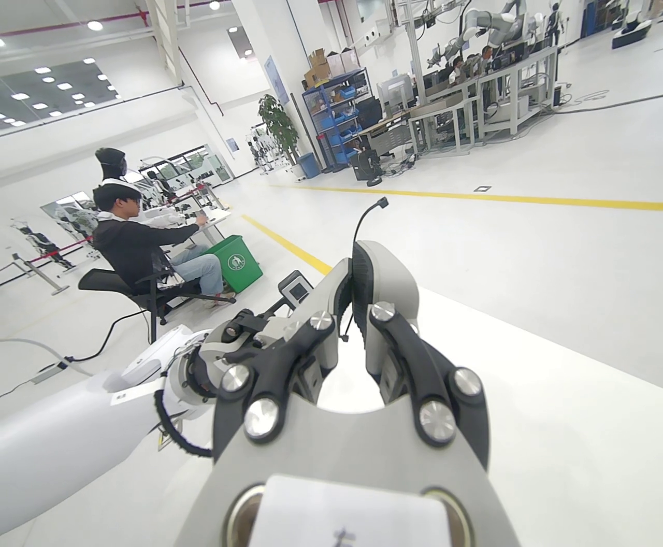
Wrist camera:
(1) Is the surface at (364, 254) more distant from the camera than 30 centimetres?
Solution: Nope.
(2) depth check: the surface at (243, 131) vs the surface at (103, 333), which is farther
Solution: Probably the surface at (243, 131).
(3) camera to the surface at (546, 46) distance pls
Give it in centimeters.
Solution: Depth: 316 centimetres.
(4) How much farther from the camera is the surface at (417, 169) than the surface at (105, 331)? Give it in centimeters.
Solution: Estimated 91 centimetres.
